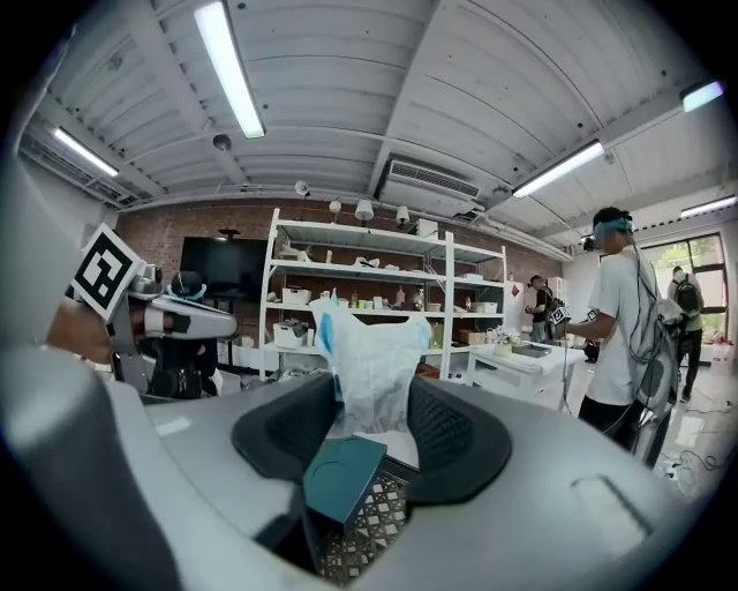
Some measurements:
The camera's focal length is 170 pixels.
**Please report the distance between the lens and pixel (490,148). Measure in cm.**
138 cm.

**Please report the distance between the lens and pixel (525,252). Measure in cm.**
300 cm.

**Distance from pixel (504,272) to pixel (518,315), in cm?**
72 cm.

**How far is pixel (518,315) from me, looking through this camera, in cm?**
213 cm.

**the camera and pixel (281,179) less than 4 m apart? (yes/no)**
Yes.

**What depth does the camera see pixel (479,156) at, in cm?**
154 cm.

